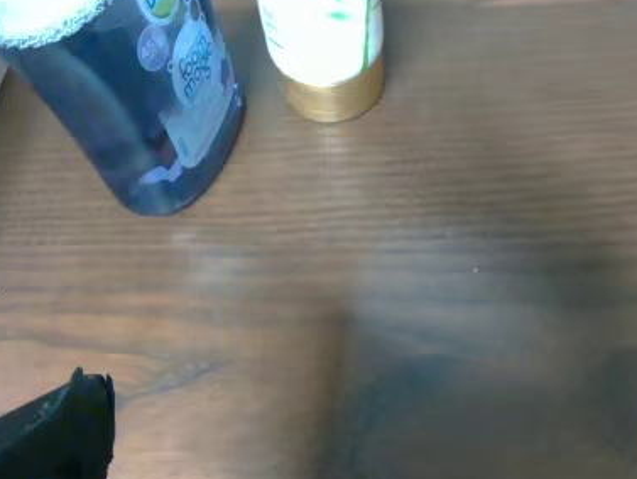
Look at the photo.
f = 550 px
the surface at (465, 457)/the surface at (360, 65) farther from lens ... The surface at (360, 65)
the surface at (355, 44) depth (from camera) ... 8.2 inches
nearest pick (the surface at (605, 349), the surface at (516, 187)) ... The surface at (605, 349)
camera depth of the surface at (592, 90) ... 9.1 inches
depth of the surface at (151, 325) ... 8.2 inches
